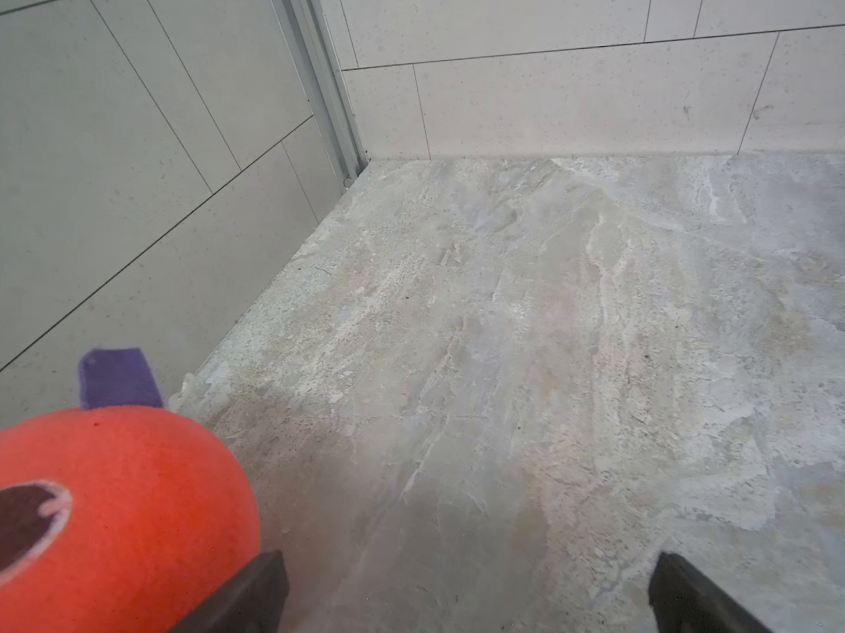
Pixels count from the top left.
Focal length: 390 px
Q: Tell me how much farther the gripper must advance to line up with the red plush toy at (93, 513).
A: 0.5 centimeters
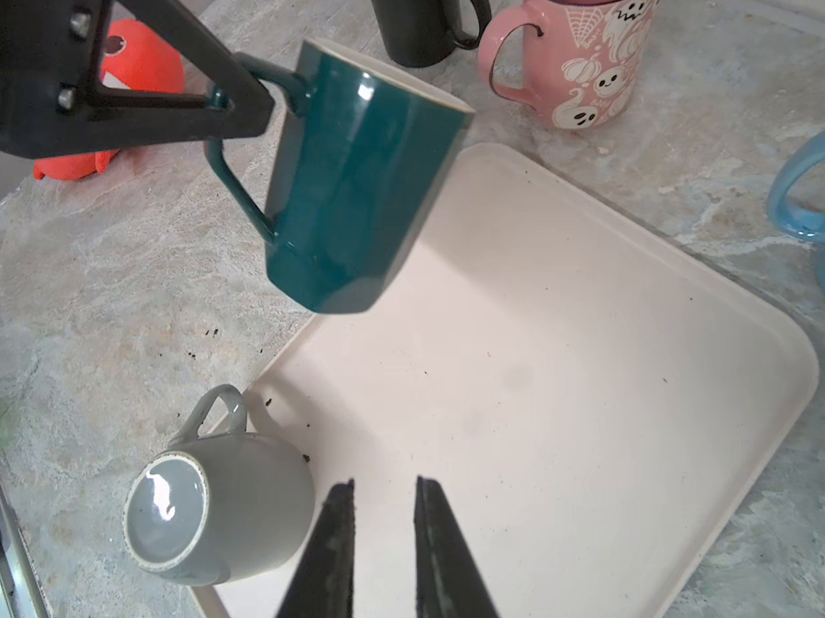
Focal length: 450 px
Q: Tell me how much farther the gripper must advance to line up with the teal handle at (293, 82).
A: 13.4 centimeters
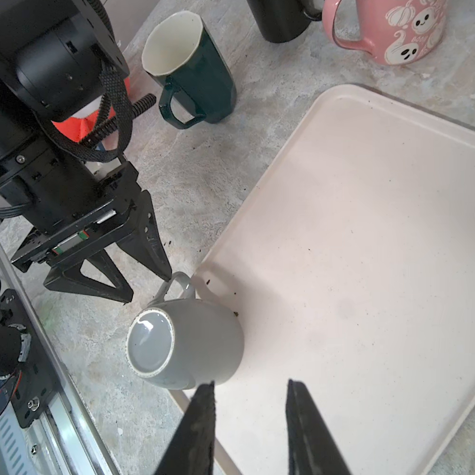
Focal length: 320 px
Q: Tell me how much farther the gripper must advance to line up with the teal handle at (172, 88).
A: 33.1 centimeters
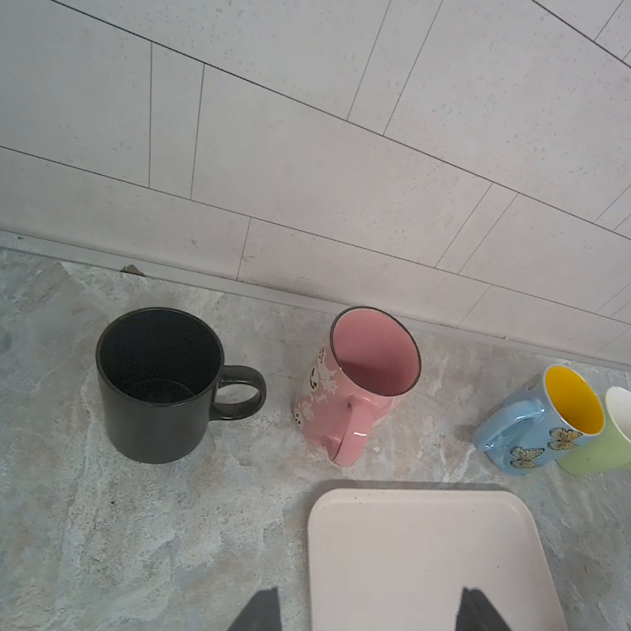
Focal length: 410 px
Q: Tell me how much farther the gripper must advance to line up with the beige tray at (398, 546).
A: 21.3 centimeters
